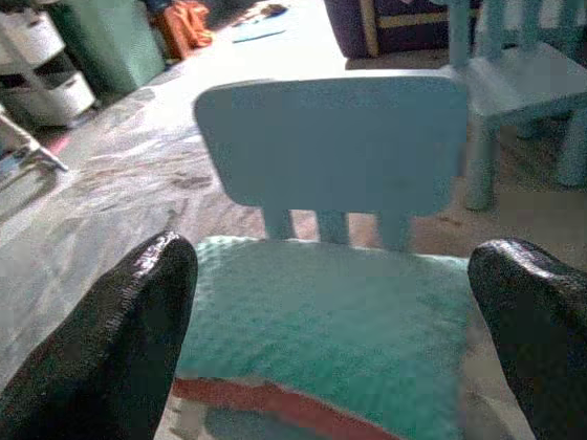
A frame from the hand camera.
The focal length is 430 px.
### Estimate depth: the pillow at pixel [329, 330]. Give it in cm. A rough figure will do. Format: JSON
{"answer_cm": 48}

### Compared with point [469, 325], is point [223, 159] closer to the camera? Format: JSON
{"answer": false}

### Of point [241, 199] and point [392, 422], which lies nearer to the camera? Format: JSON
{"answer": "point [392, 422]"}

